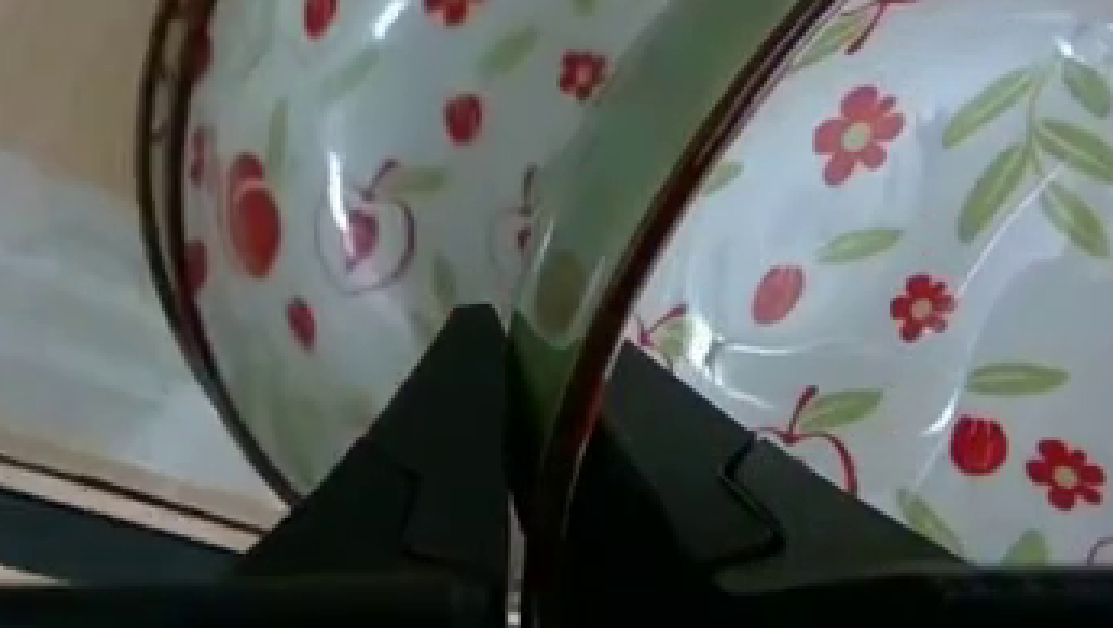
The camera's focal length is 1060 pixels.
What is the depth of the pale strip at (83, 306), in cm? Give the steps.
Real size ≈ 4.7 cm
Endpoints: (36, 465), (114, 202)
Apparent size = sqrt((114 - 36)^2 + (465 - 202)^2) = 274 px
Depth = focal length * real size / apparent size = 1060 * 4.7 / 274 = 18.2 cm
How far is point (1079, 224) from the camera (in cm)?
14.3
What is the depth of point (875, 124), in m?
0.132
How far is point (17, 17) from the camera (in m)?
0.172
